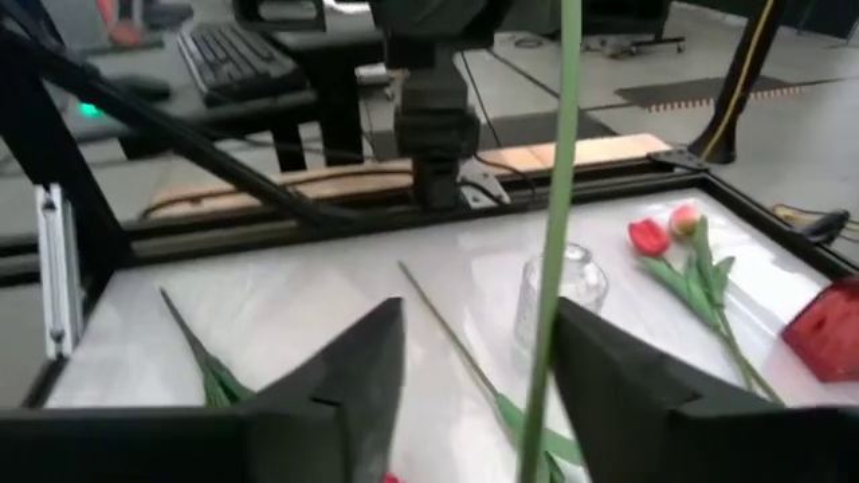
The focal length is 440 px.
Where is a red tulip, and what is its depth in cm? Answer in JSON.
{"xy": [651, 242], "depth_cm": 46.0}
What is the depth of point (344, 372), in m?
0.067
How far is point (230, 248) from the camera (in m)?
0.474
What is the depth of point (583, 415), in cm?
8.4
